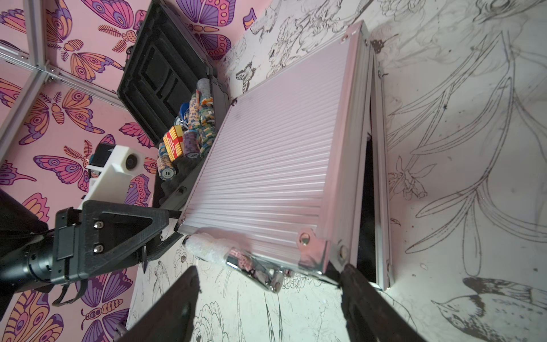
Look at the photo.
[request] Tell me if point <92, 101> is farther away than point <149, 212>. Answer yes or no.
[reply] yes
[request] Please compare point <71, 103> and point <467, 178> and say which is nearer to the camera.
[reply] point <467, 178>
[request] As seen in the photo, which lies farther from the camera: point <293, 120> or point <339, 109>?
[reply] point <293, 120>
[request] How far is point <467, 178> away from point <149, 212>?
[reply] 27.9 cm
[request] What is the distance between the camera and point <303, 106>?
[reply] 18.1 cm
[request] need distance point <303, 106> to point <71, 103>
[reply] 90.1 cm
